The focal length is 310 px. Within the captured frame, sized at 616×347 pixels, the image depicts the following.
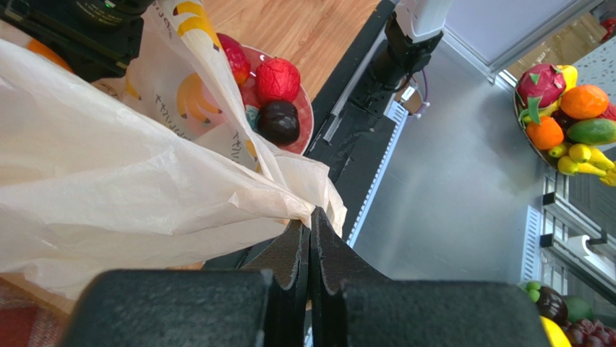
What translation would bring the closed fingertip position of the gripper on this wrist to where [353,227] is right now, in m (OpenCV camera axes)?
(0.061, 0.058, 0.320)

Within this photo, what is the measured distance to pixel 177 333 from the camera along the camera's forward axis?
0.030 metres

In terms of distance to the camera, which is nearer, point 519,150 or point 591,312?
point 591,312

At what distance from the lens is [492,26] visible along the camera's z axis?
731 millimetres

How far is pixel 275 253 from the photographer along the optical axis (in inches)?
3.61

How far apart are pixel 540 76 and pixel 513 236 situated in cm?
37.6

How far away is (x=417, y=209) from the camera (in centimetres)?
53.4

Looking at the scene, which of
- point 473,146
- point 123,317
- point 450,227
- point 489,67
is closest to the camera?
point 123,317

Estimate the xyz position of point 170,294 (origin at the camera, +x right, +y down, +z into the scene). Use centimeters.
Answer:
(-1.5, 1.2, 3.2)

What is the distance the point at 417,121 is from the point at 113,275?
2.076ft

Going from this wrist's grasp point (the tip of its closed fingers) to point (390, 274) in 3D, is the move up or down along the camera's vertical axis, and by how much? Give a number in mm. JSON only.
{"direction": "down", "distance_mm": 129}

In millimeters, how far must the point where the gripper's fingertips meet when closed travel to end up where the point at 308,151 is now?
342

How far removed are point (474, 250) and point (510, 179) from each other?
0.216 meters

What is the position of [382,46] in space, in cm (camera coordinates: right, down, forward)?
(14.3, -27.0, 64.6)

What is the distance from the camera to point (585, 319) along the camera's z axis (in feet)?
1.484

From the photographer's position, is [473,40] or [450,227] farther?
[473,40]

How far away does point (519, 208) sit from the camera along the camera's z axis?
2.129 feet

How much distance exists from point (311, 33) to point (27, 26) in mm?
436

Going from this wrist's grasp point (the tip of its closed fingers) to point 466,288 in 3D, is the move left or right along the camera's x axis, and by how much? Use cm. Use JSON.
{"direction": "right", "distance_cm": 1.8}

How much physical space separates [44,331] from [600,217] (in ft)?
3.428

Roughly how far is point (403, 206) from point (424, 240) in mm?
66

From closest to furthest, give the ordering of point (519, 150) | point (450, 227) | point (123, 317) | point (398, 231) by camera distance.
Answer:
point (123, 317) → point (398, 231) → point (450, 227) → point (519, 150)

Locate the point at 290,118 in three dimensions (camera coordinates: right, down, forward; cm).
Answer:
(-3.1, -7.7, 42.0)

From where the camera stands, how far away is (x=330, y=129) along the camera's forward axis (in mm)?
519

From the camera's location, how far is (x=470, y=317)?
0.031 meters

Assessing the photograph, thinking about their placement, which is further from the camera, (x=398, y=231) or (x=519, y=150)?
(x=519, y=150)

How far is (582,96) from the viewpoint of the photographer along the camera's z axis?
66.7cm
